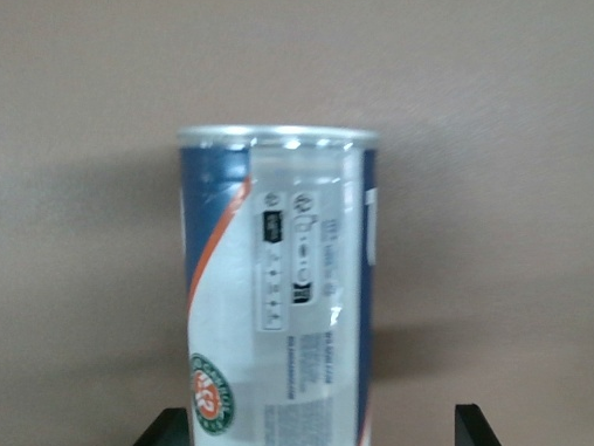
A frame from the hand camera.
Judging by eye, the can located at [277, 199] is 0.131 m from the camera.
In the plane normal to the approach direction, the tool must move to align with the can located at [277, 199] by 0.011 m to the left and 0.077 m up.
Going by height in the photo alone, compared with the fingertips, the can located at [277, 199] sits higher.
